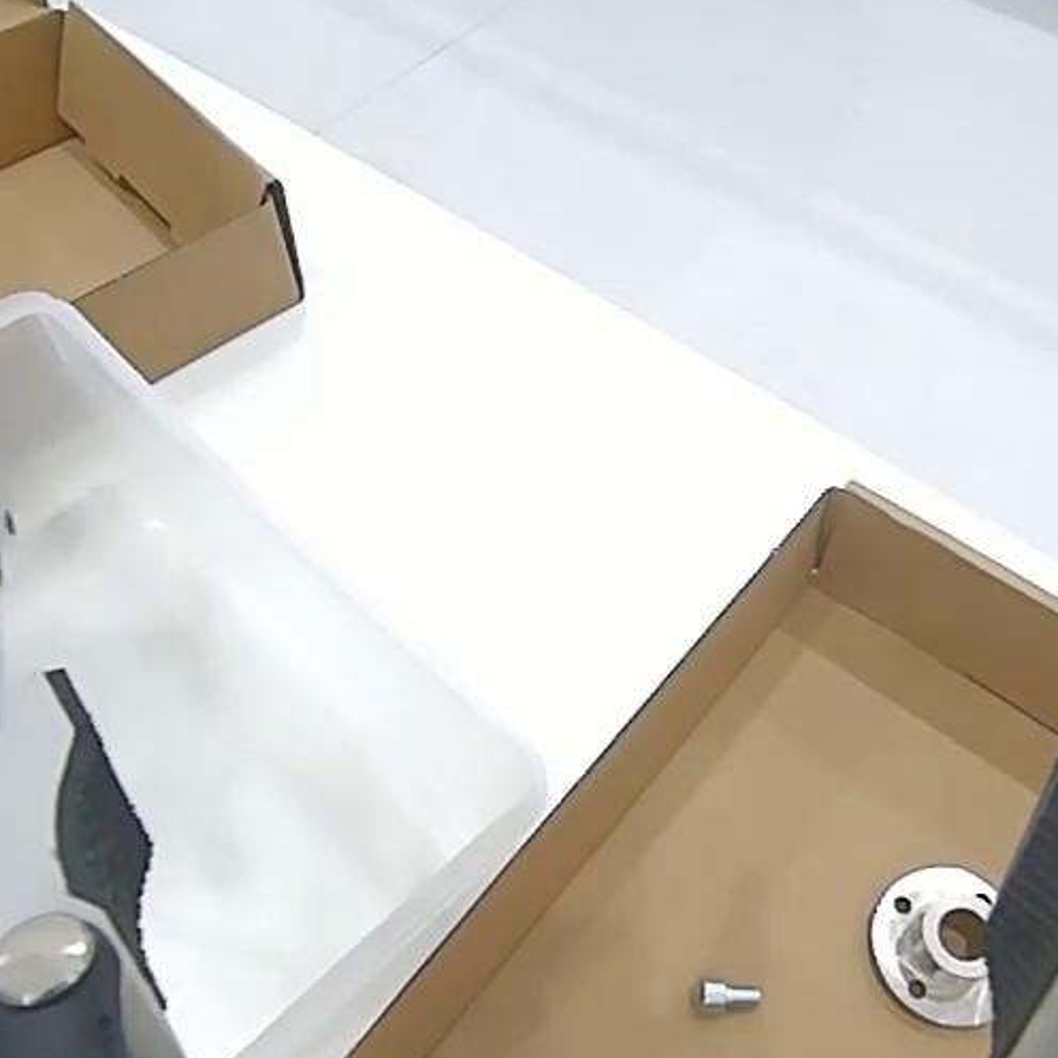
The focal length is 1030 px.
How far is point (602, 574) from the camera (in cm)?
43.3
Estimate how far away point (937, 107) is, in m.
1.315
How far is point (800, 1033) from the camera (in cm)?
33.9
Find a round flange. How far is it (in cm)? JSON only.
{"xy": [933, 937], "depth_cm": 34.7}
